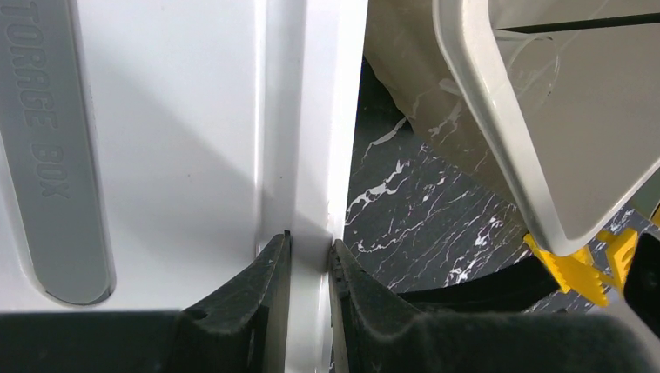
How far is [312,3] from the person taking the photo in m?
0.11

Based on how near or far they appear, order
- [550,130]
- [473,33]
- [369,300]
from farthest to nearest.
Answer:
[550,130]
[473,33]
[369,300]

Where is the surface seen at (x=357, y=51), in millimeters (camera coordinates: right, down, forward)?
(8, -42, 117)

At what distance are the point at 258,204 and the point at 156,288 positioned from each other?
58 mm

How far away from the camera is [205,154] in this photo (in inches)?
5.23

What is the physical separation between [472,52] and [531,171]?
7.3cm

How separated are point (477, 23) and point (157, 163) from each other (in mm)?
115

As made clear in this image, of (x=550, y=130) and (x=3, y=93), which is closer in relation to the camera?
(x=3, y=93)

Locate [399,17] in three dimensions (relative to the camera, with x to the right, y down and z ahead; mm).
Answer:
(32, -78, 177)

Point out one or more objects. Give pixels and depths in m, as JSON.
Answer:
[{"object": "white storage-box lid", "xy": [178, 113], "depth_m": 0.127}]

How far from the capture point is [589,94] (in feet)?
0.90

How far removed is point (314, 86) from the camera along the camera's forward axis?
117mm

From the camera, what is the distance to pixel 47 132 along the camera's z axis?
12.6 cm

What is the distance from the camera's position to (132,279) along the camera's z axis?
0.488ft

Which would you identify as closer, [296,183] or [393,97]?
[296,183]

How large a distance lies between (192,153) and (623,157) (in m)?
0.26

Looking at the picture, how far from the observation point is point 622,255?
464 mm

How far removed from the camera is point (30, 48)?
116mm
